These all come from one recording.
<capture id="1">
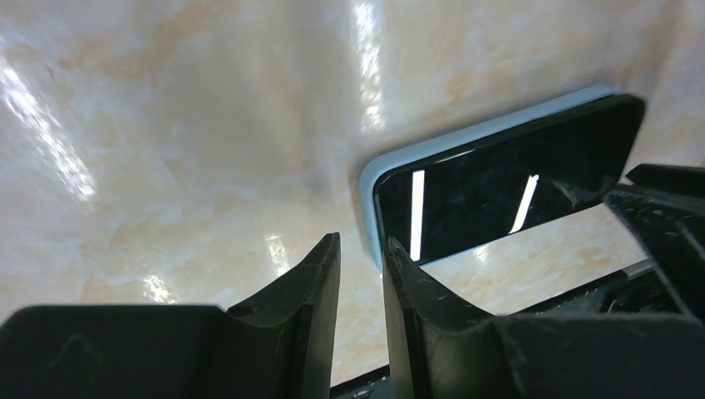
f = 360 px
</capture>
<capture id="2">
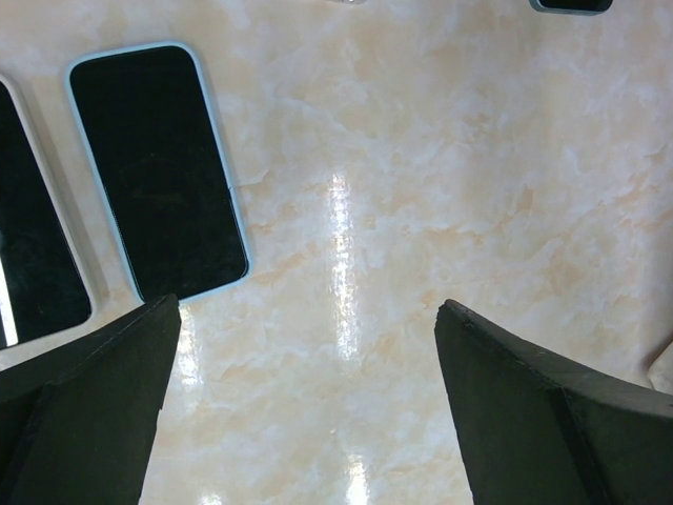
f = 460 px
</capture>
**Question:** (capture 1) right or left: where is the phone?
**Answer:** right

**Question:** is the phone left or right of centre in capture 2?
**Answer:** left

